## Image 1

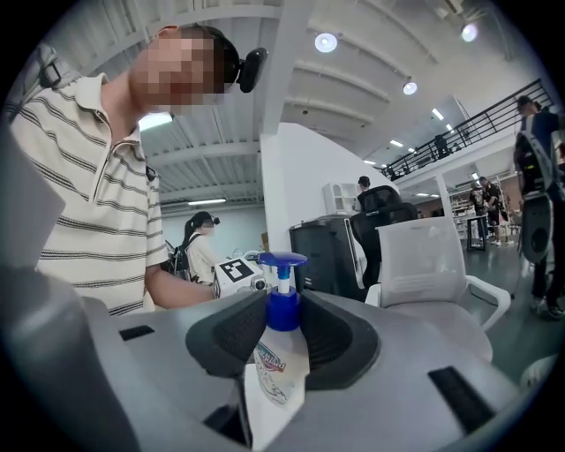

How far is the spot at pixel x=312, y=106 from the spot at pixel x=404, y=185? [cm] Roughly 430 cm.
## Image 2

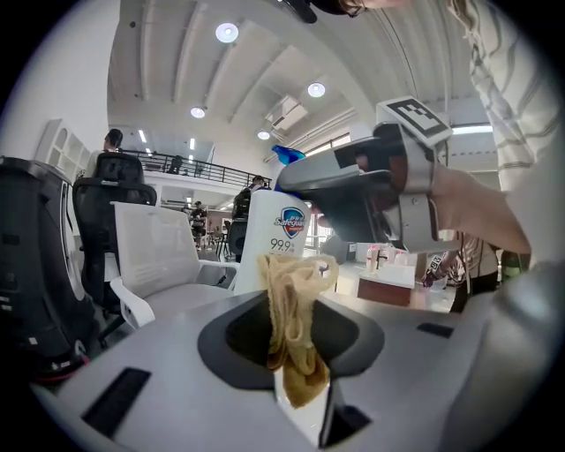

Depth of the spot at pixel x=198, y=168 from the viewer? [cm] Depth: 460 cm.
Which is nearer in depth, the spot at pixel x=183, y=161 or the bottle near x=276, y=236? The bottle near x=276, y=236 is in front.
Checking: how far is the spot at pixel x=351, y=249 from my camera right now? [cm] That's 353 cm.
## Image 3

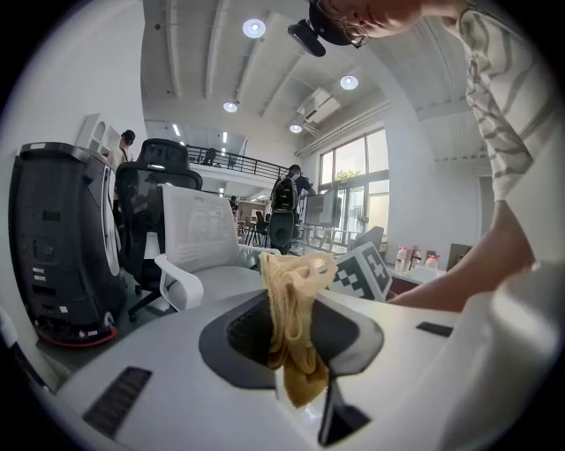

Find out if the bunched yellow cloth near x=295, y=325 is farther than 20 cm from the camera no
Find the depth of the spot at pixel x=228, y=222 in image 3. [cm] Roughly 82 cm from the viewpoint.
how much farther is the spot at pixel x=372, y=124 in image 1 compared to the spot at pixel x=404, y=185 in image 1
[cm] Around 69 cm, I think.
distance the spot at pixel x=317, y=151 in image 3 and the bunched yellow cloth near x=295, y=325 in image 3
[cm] It's about 663 cm.
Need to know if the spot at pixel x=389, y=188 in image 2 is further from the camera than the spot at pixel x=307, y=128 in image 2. no
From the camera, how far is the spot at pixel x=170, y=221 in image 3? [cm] The depth is 48 cm.
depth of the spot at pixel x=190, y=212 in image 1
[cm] Looks like 394 cm.
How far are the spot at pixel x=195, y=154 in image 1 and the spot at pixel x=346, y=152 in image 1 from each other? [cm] About 335 cm apart.
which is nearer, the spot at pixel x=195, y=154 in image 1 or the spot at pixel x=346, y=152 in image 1 Pretty sure it's the spot at pixel x=195, y=154 in image 1.
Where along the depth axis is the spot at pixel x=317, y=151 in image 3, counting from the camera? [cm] Around 554 cm.
